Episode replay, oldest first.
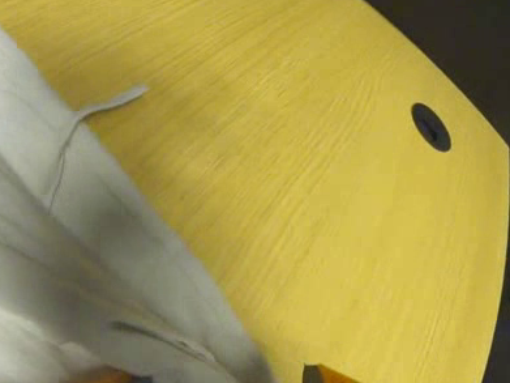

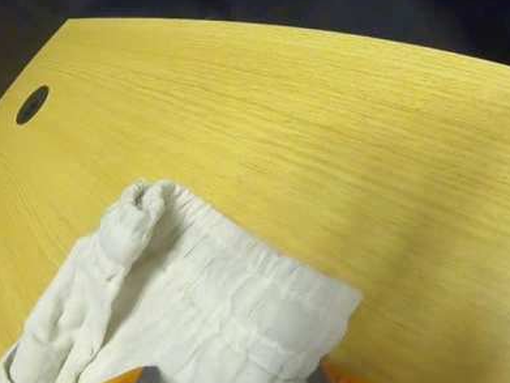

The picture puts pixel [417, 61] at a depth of 7.1 inches.
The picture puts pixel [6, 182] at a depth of 12.8 inches.
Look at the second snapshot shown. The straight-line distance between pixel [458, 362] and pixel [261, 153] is 5.3 inches.
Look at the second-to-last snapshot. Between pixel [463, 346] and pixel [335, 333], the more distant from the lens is pixel [463, 346].
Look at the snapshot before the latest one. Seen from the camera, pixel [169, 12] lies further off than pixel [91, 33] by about 1.6 inches.
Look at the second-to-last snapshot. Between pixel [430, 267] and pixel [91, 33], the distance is 10.5 inches.
